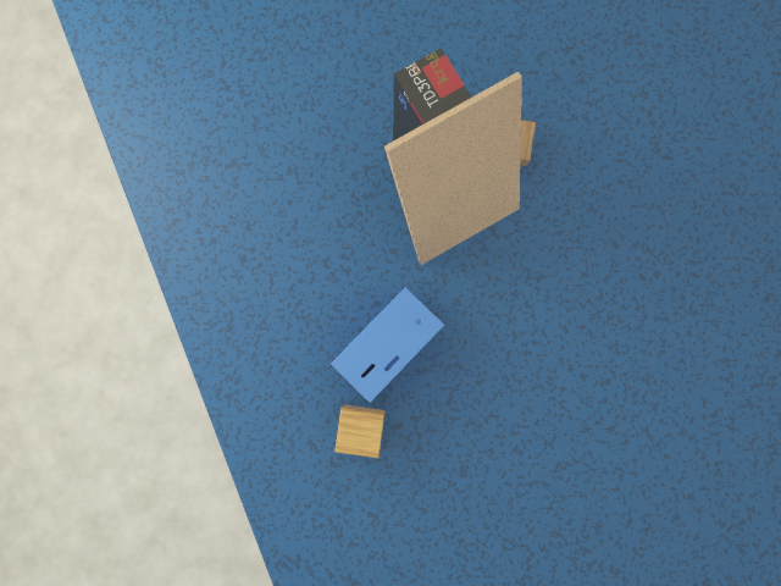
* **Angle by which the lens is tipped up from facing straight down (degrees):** 7
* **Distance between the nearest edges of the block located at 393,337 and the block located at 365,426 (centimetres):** 0.9
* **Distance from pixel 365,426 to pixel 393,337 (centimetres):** 9.6
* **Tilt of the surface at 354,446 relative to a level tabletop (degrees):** 0
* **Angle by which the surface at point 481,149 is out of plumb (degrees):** 21
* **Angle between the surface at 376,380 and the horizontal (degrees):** 0
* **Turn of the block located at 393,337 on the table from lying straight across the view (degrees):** 46
